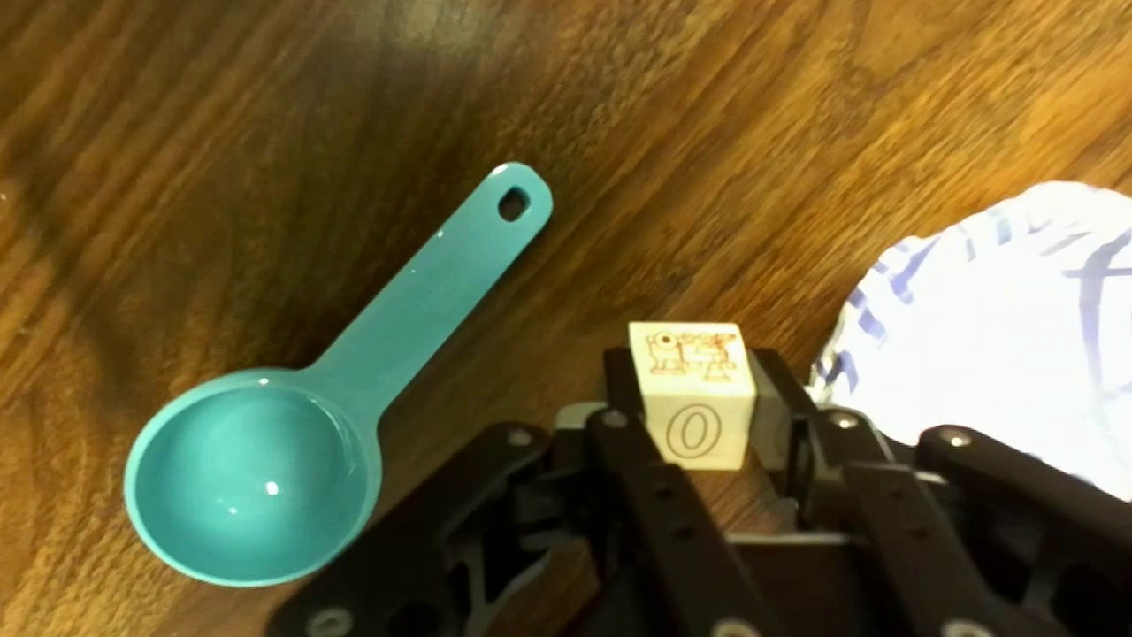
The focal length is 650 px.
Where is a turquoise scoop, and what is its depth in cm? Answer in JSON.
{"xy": [253, 465], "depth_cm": 19.0}
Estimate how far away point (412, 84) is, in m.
0.180
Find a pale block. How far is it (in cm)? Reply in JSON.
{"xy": [690, 355], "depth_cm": 16.1}
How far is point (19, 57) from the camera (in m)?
0.161
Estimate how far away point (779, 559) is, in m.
0.092
